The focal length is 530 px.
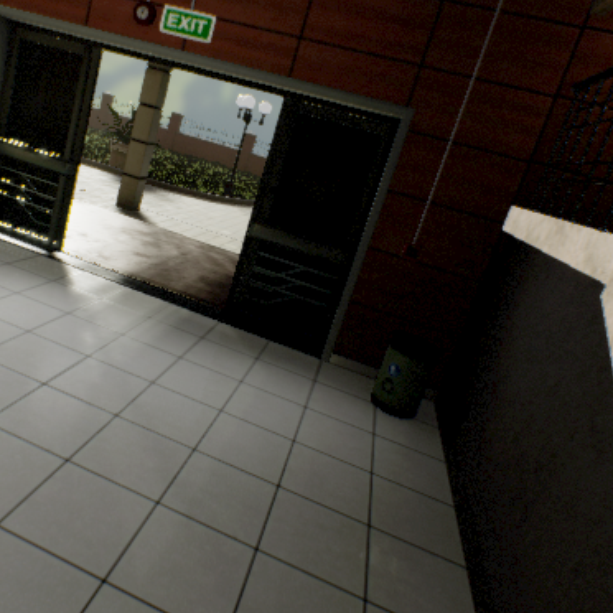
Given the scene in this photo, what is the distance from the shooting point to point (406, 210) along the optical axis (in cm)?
447

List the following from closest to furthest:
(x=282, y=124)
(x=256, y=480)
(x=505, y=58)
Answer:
1. (x=256, y=480)
2. (x=505, y=58)
3. (x=282, y=124)

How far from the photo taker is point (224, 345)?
4488 mm

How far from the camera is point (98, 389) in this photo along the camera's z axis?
321 centimetres

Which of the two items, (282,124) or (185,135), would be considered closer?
(282,124)

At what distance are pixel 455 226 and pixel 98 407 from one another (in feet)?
10.1

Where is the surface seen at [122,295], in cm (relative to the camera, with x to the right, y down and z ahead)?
(-174, -11, 476)

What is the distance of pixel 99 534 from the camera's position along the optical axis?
224 cm

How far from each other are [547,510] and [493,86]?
10.0ft

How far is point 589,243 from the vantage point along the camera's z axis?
2695 mm

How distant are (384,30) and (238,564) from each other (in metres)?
3.86

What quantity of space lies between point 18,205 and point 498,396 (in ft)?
16.0

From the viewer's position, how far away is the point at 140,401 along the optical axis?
326 centimetres

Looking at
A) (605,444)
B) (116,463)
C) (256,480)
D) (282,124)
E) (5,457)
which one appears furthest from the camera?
(282,124)

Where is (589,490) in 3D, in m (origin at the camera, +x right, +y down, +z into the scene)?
(1.04, 0.68, 2.27)

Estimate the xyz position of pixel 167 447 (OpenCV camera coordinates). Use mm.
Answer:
(-791, 769, 2941)

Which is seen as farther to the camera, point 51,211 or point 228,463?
point 51,211

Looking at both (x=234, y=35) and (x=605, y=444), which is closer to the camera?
(x=605, y=444)

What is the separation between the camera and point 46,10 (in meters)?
4.42

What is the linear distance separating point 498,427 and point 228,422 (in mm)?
1620

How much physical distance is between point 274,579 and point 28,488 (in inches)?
45.2

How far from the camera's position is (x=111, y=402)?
313 cm

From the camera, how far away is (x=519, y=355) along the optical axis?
346 centimetres
